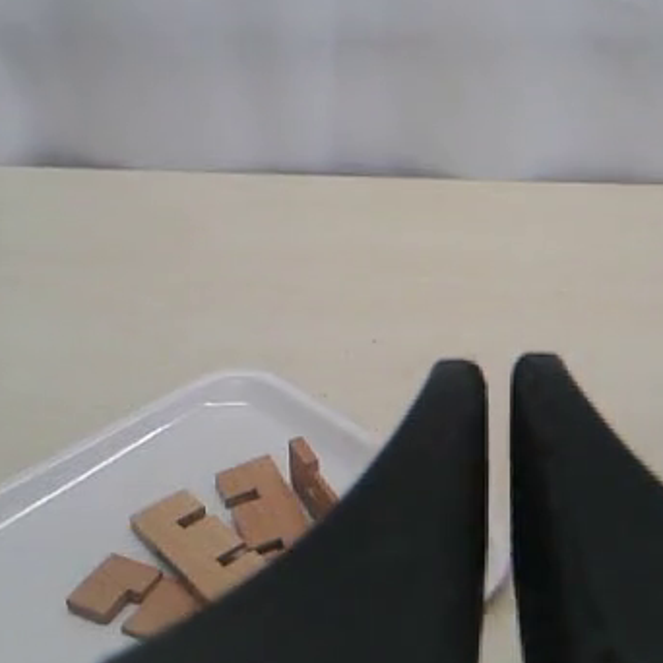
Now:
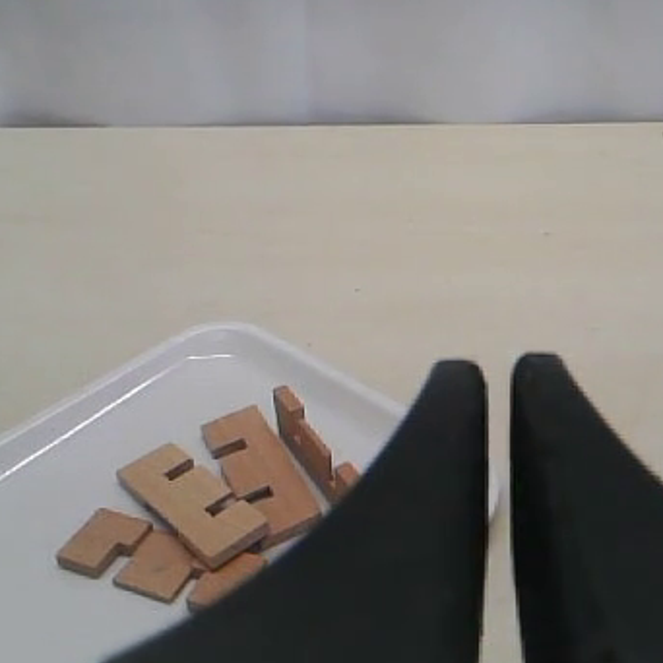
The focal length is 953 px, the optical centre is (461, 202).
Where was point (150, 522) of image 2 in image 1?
[160, 570]
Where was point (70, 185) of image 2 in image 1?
[92, 225]
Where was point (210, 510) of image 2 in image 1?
[221, 560]
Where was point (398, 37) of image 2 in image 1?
[421, 92]
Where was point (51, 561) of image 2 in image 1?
[61, 605]
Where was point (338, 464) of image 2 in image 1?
hidden
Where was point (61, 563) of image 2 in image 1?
[71, 607]
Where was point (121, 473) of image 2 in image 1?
[134, 519]
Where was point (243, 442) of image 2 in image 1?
[256, 493]
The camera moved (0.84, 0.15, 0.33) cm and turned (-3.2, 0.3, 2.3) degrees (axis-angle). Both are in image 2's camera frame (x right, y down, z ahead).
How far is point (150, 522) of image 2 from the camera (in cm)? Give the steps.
Same point in image 1: (160, 570)
Lens distortion: small
Without the rotation = (160, 570) rotated by (3.2, -0.3, -2.3) degrees = (174, 522)
Shift in x = 174 - 150 = 24 px
Pixels from centre = 174 - 461 = -287 px
Depth = (focal length * move right - pixels from centre * move ahead) / shift = (953 * 0.84 - (-287) * 0.33) / 24 = (800.52 - (-94.71)) / 24 = 895.23 / 24 = 37.3 cm
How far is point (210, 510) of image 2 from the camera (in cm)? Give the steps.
Same point in image 1: (221, 560)
Lens distortion: small
Without the rotation = (221, 560) rotated by (3.2, -0.3, -2.3) degrees = (234, 510)
Shift in x = 234 - 210 = 24 px
Pixels from centre = 234 - 461 = -227 px
Depth = (focal length * move right - pixels from centre * move ahead) / shift = (953 * 0.84 - (-227) * 0.33) / 24 = (800.52 - (-74.91)) / 24 = 875.43 / 24 = 36.5 cm
